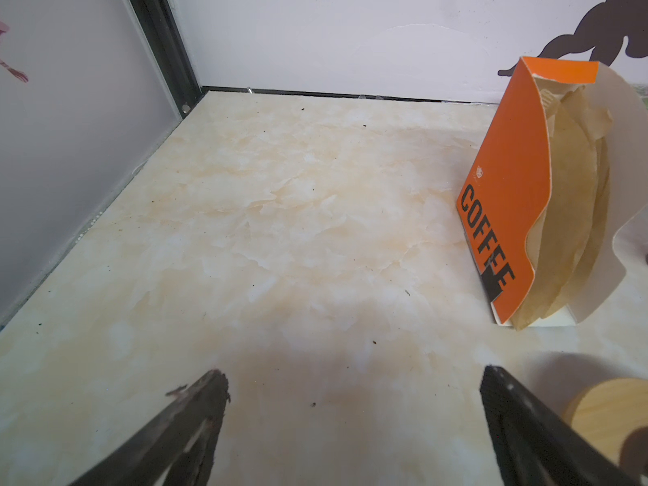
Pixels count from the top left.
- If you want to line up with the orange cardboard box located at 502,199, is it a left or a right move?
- right
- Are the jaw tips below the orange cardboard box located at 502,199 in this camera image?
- yes
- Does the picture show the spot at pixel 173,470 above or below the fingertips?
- below
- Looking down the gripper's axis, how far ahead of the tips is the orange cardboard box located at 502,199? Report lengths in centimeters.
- 10.5 centimeters
